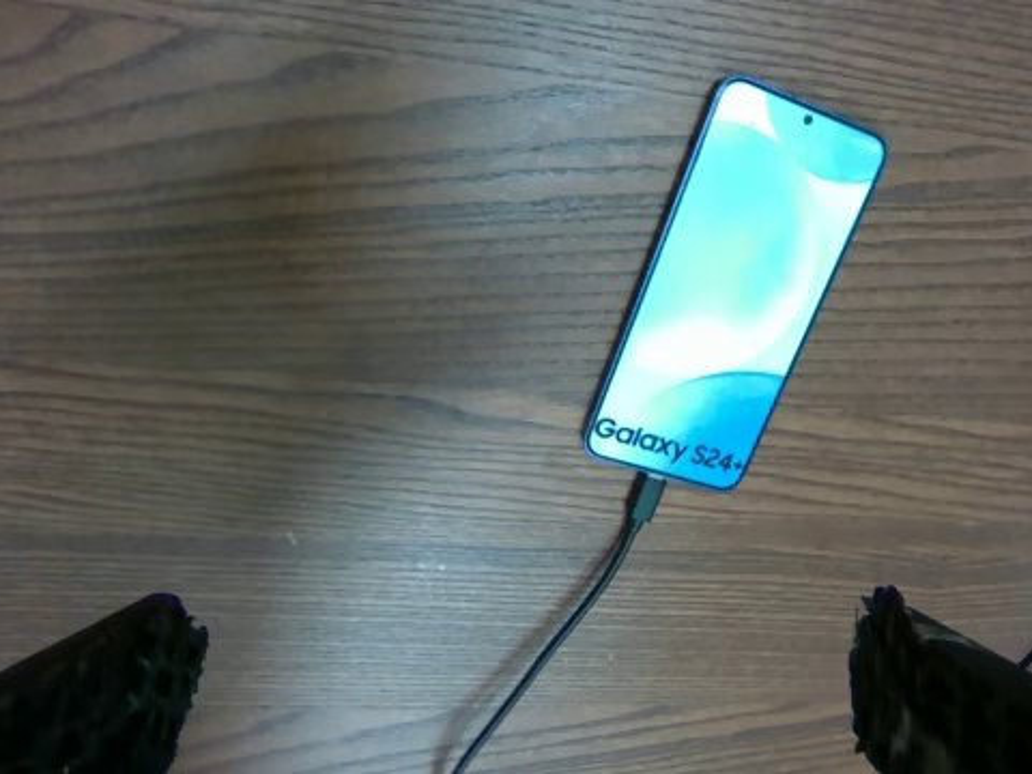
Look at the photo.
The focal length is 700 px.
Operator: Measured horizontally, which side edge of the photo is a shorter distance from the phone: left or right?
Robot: right
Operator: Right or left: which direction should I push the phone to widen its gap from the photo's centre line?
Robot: right
